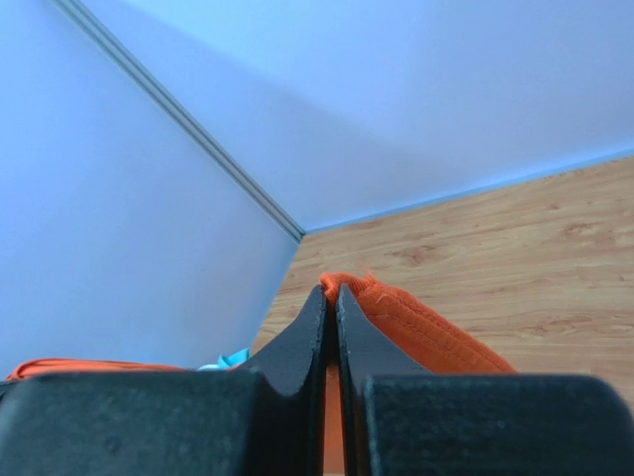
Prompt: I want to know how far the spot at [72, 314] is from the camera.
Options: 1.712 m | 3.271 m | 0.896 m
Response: 0.896 m

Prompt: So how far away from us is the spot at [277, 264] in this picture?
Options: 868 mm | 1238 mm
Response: 1238 mm

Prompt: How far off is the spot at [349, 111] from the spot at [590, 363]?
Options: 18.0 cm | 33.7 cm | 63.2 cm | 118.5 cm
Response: 63.2 cm

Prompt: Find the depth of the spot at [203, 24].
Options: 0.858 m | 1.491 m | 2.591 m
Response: 0.858 m

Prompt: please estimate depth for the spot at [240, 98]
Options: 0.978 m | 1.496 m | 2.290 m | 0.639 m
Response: 0.978 m

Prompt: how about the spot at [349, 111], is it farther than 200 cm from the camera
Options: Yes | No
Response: No

